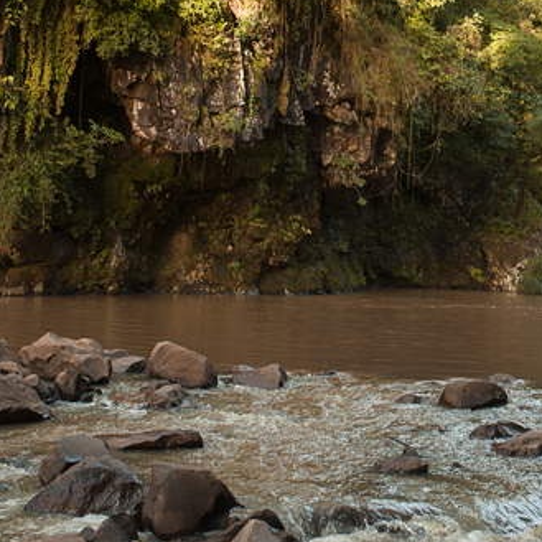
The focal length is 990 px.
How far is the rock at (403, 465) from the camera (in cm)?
601.2
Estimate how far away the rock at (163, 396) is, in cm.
814.1
